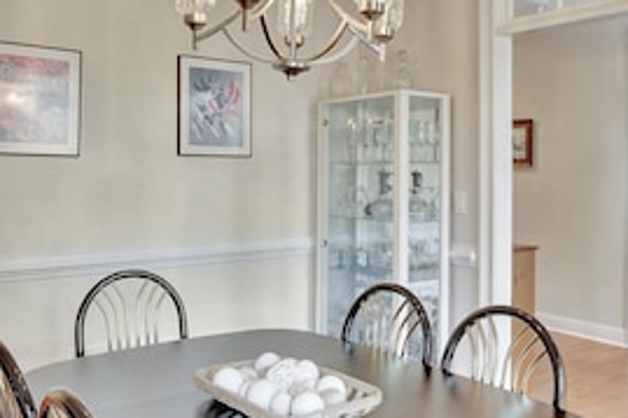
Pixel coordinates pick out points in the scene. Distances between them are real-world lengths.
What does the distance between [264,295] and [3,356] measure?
2553mm

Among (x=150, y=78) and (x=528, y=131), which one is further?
(x=528, y=131)

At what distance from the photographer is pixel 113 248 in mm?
3499

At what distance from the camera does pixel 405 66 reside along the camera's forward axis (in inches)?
153

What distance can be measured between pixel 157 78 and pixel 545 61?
3620 mm

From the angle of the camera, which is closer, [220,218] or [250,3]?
[250,3]

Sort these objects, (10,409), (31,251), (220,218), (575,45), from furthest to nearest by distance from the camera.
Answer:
(575,45) > (220,218) > (31,251) > (10,409)

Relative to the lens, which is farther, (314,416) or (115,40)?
(115,40)

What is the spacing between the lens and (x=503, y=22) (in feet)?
11.6

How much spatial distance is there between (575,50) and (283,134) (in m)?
2.89

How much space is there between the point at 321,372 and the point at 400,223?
188 cm

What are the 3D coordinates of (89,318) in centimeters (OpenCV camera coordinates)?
(-111, 53, 344)

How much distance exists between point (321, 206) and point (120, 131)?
4.22ft

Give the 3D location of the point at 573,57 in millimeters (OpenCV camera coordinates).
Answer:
(2118, -1252, 5622)

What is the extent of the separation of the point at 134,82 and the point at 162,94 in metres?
0.16

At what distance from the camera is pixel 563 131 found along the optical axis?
18.8 feet

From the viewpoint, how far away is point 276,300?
411 cm

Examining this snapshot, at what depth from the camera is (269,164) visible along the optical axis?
404 centimetres

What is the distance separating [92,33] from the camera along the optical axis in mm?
3377

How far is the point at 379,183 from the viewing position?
3984 millimetres

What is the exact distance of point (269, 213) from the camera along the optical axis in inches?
159

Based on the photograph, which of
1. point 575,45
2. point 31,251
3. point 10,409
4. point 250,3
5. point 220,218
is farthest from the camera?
point 575,45

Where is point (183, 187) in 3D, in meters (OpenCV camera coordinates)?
(-0.71, -0.12, 3.71)
